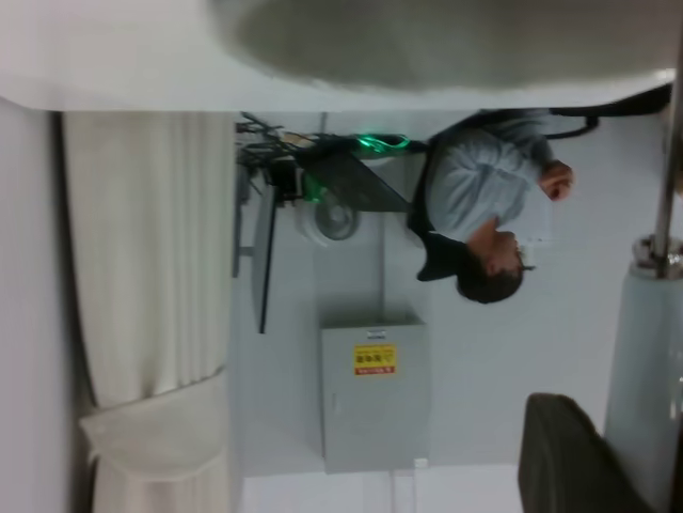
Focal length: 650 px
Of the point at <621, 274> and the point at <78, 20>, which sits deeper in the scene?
point at <621, 274>
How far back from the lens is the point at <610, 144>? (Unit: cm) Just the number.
304
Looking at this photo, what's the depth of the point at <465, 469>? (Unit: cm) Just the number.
325
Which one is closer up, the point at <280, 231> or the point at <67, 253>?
point at <67, 253>
